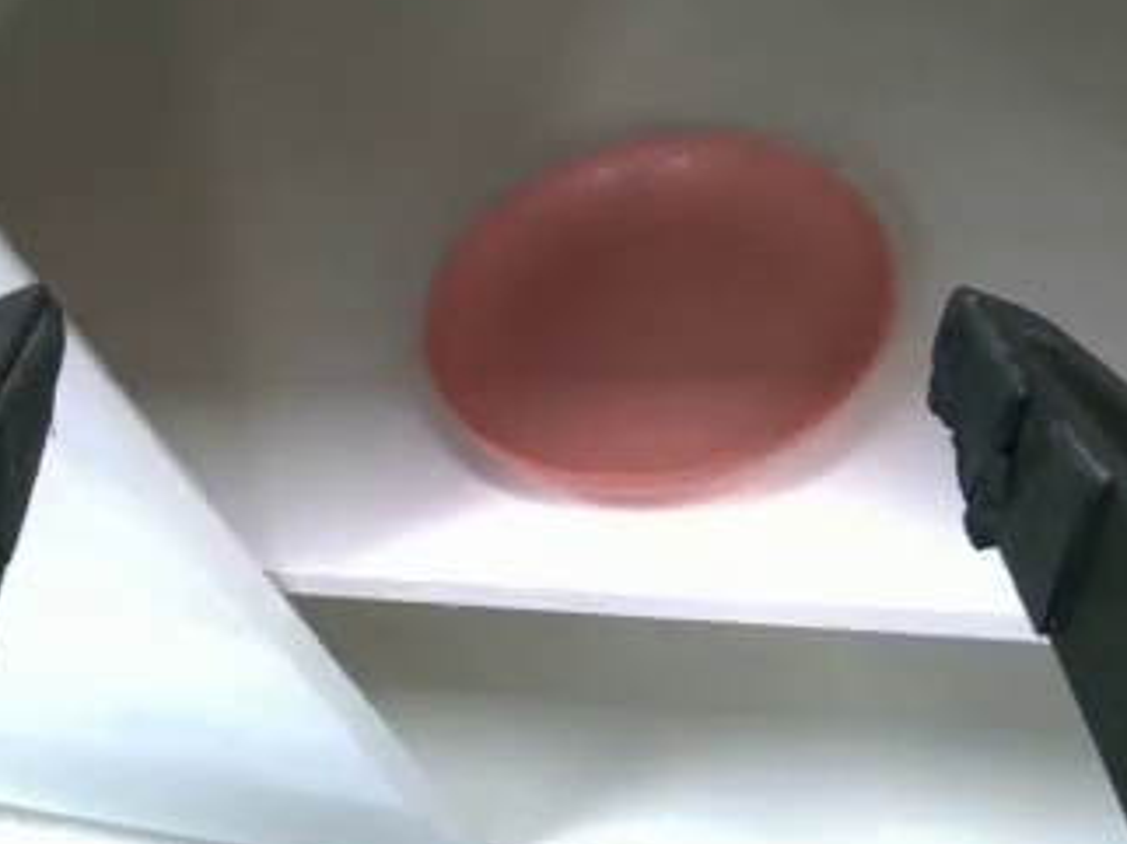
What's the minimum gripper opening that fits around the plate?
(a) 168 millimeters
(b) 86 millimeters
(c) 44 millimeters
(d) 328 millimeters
a
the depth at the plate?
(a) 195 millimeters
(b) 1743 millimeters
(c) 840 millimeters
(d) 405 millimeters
d
